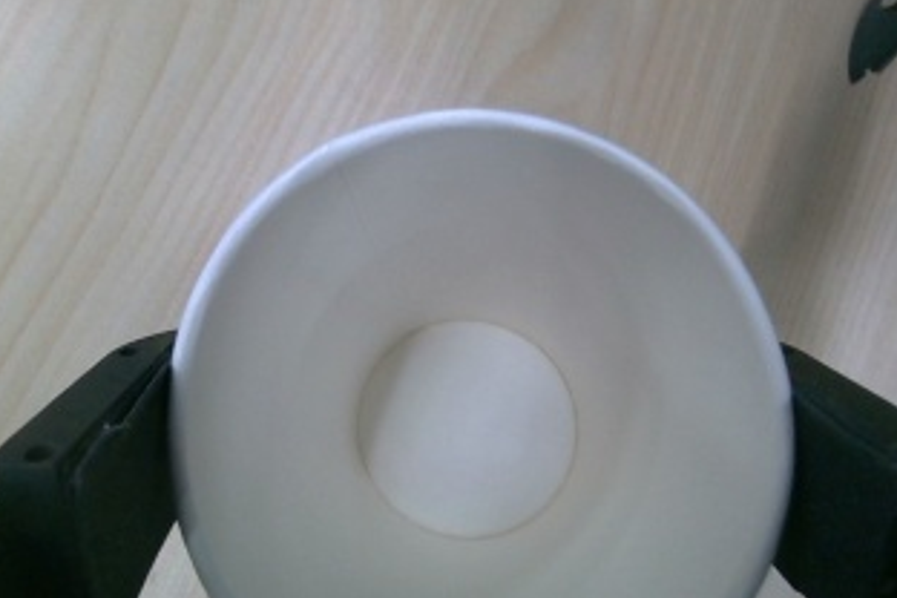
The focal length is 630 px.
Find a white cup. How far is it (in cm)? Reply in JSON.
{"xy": [484, 415], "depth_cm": 14.9}
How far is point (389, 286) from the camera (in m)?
0.122
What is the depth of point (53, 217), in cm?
18.7
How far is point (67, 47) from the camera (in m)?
0.195
